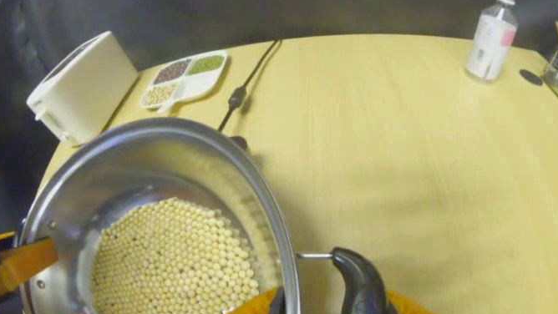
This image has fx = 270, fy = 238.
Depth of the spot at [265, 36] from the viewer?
0.46 m from the camera.
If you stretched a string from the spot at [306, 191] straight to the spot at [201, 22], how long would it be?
It's about 0.42 m.
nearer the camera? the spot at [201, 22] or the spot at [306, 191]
The spot at [306, 191], by the look of it.
